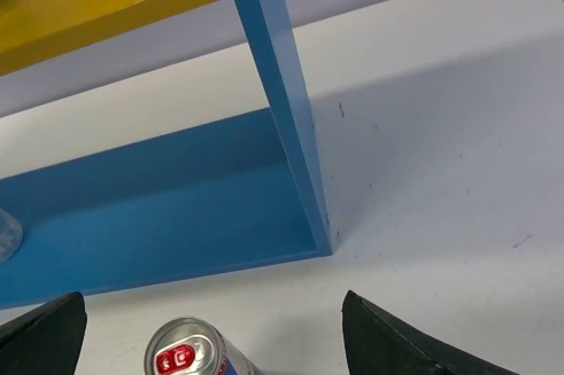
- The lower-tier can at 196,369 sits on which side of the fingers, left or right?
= left
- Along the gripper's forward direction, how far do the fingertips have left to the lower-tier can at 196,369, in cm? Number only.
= 3.5
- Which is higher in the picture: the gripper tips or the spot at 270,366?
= the gripper tips
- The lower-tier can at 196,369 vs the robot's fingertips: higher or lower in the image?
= lower
